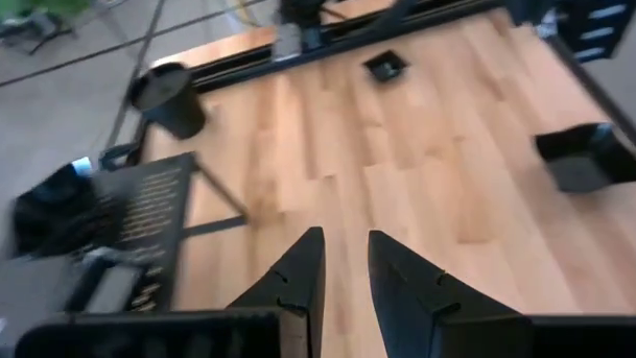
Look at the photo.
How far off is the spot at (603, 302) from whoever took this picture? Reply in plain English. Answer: From the lens, the spot at (603, 302) is about 13 in away.
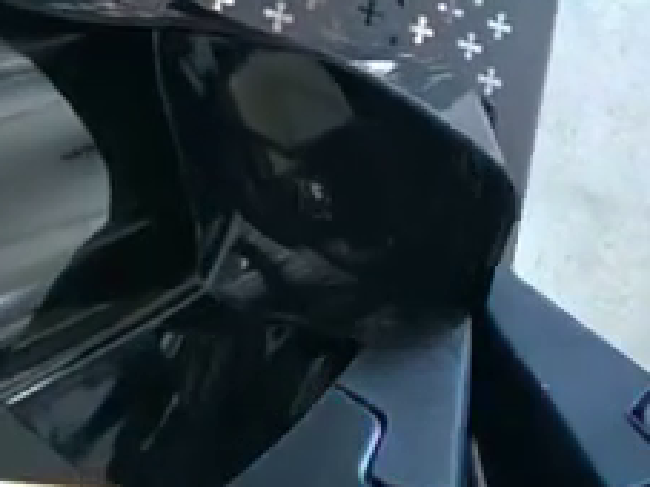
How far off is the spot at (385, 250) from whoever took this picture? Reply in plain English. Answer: From the lens, the spot at (385, 250) is about 5 in away.
